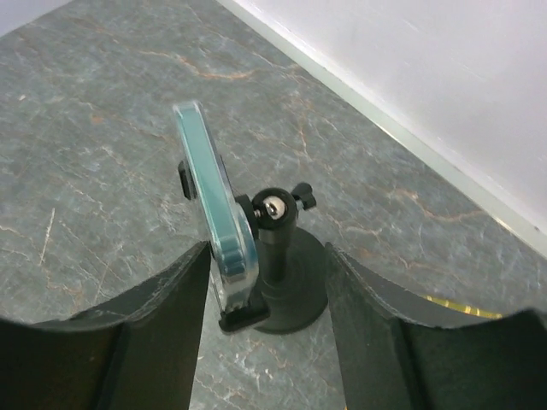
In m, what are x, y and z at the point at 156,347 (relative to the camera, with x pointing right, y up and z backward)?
(-0.026, -0.032, -0.074)

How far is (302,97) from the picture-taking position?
0.45 metres

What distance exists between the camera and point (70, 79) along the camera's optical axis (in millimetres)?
482

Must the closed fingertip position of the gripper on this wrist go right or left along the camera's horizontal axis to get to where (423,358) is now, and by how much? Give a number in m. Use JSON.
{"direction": "right", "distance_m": 0.025}

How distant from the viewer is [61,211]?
39.1 centimetres

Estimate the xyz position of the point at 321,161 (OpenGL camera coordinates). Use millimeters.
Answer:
(60, 54, -405)

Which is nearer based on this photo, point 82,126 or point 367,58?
point 367,58

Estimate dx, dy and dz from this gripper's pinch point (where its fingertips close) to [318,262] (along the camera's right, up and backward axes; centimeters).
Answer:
(4.9, -3.8, -19.3)

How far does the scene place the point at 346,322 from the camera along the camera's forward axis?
0.328 ft

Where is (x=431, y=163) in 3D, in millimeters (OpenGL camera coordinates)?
(192, 51, -401)

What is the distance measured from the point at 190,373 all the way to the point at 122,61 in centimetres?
51.0

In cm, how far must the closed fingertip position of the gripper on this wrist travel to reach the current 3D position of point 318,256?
20.5

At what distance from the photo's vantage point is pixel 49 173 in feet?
1.36

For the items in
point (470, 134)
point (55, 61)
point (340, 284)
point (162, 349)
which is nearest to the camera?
point (162, 349)

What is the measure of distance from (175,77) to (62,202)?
225 millimetres

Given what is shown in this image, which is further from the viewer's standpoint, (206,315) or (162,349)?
(206,315)

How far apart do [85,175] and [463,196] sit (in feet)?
1.48

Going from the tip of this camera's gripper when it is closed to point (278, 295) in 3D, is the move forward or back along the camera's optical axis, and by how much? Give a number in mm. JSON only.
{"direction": "forward", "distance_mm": 176}

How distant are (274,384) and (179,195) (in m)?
0.23

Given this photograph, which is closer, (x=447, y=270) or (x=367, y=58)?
(x=447, y=270)

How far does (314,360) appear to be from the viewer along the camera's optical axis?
313mm

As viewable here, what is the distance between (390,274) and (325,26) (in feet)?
1.07

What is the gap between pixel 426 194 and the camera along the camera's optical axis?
0.38m

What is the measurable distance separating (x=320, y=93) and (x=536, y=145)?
0.25m

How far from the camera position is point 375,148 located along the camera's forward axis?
409 millimetres

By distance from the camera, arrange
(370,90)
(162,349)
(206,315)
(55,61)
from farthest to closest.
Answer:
(55,61) → (370,90) → (206,315) → (162,349)

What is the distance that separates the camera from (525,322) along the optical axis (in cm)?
3.5
